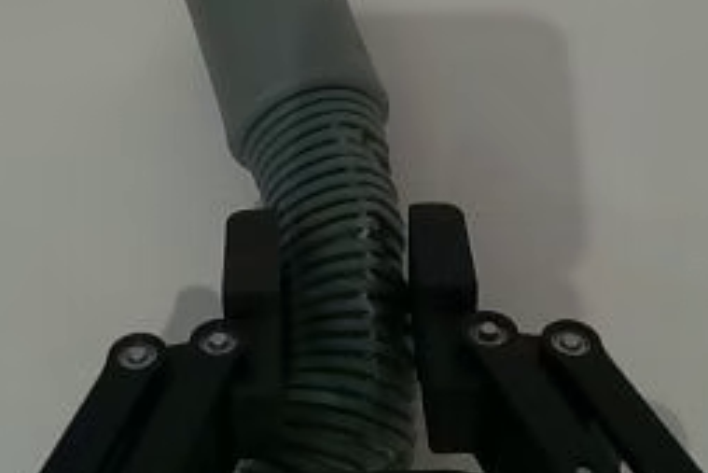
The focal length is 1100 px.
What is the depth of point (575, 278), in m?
0.17
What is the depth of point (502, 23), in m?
0.20
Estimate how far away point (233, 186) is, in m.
0.19
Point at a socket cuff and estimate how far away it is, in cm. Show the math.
Position in the image: (275, 15)
Opposite edges: (204, 59), (348, 3)
Size in pixels = √((348 − 204)² + (59 − 3)²) = 155 px
Real size ≈ 2.5 cm
Distance = focal length × real size ÷ size in pixels = 1100 × 2.5 ÷ 155 = 17.7 cm
